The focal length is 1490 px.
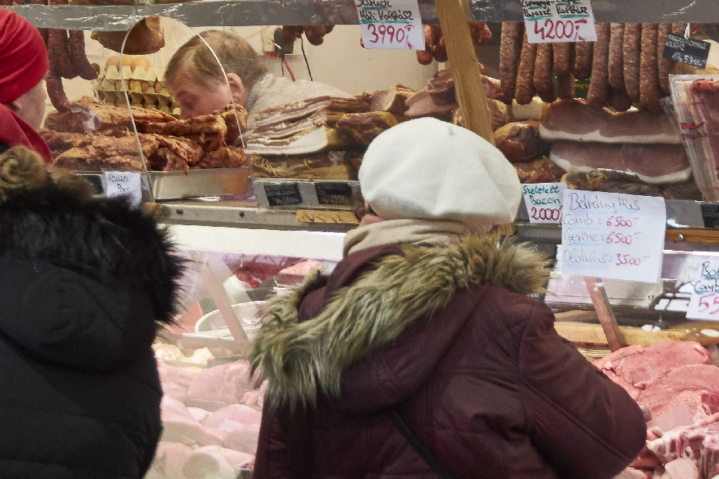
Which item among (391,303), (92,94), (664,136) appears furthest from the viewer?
(92,94)

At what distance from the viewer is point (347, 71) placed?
659cm

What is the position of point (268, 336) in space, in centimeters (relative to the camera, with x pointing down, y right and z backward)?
(18, -17, -282)

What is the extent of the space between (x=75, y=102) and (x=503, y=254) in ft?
9.48

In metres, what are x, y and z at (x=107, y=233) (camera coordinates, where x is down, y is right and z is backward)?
(-0.01, -0.46, -2.77)

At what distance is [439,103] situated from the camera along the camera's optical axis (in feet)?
15.6

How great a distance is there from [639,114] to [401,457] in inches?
69.5

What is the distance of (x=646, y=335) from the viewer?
4.42 metres

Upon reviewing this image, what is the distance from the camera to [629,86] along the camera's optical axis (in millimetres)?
4179

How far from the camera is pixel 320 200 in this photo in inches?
175

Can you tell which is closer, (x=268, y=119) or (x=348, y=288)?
(x=348, y=288)

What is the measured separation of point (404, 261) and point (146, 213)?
0.52 m

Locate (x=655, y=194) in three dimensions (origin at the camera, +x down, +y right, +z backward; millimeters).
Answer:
(-122, 808, -4012)

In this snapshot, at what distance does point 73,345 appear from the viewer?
2695 millimetres

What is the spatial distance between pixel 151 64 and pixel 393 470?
2460mm

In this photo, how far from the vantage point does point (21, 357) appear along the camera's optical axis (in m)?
2.71

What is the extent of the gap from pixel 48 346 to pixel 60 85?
9.57 feet

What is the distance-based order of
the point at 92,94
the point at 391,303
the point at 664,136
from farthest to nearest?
the point at 92,94
the point at 664,136
the point at 391,303

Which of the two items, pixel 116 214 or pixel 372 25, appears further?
pixel 372 25

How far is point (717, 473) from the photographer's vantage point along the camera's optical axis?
3729mm

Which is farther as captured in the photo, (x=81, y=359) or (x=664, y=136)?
(x=664, y=136)

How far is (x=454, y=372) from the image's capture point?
2.69 meters

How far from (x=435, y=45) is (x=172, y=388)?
1442mm
